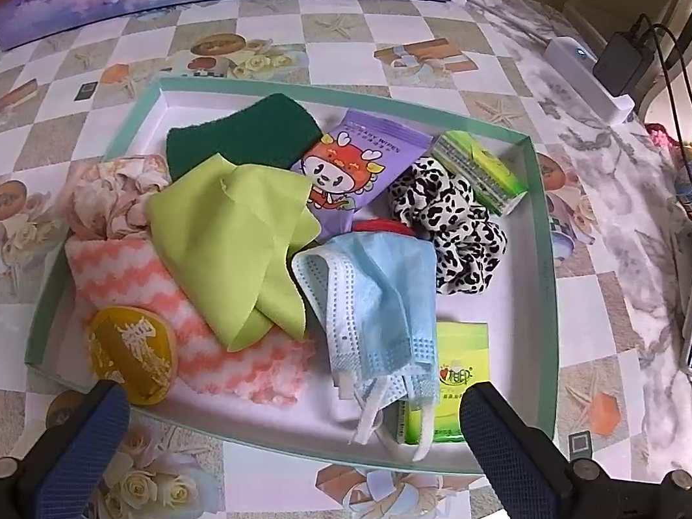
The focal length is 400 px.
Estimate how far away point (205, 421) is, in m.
0.200
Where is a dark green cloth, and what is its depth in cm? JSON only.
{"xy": [271, 132], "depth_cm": 24.4}
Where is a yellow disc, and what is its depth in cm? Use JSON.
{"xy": [130, 343], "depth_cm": 17.6}
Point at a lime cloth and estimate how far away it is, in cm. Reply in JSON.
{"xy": [227, 228], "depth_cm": 16.8}
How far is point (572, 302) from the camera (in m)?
0.224
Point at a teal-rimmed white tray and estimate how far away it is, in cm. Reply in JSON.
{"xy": [520, 311], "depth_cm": 22.0}
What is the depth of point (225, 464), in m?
0.192
